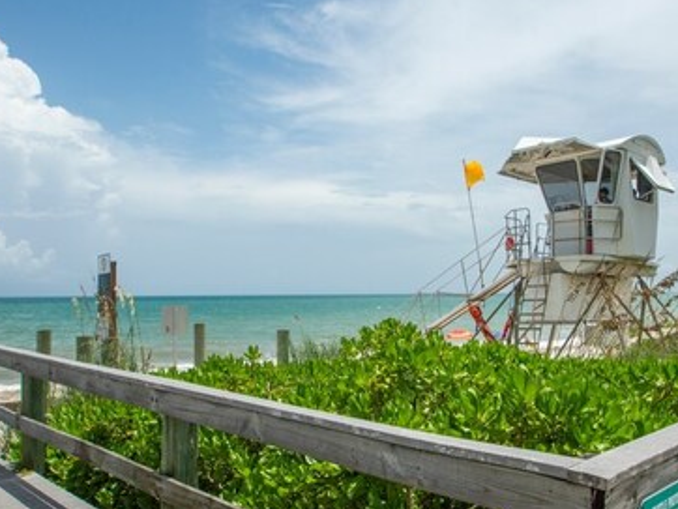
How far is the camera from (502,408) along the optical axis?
3145mm

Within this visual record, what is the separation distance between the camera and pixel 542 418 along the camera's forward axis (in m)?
3.04

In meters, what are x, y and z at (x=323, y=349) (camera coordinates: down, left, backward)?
(1.58, 0.24, -11.16)

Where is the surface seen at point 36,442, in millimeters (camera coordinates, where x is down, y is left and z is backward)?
(1444, 2284, -5302)

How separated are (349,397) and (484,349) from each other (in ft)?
5.91

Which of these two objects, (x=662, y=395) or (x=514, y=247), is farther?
(x=514, y=247)

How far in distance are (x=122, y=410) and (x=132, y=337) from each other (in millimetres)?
4511

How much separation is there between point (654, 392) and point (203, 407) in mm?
2543

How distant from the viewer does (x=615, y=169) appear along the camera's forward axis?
15246 millimetres

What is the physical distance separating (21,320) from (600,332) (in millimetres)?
57124

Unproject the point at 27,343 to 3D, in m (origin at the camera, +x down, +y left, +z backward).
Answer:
(4.39, 15.00, -34.01)

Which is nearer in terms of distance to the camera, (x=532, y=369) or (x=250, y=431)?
(x=250, y=431)

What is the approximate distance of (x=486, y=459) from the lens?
1839 mm

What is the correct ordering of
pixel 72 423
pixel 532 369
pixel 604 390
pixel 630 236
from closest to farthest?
1. pixel 604 390
2. pixel 532 369
3. pixel 72 423
4. pixel 630 236

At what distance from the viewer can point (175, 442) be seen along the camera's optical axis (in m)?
3.45

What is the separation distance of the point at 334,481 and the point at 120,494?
2149mm

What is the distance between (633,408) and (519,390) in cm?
59

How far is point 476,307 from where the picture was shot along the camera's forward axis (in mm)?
16398

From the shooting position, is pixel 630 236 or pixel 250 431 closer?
pixel 250 431

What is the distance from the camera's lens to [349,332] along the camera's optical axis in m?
37.0

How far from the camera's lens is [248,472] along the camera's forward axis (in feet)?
11.3

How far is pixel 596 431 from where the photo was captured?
286 cm

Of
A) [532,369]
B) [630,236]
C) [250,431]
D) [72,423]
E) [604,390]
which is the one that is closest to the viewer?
[250,431]
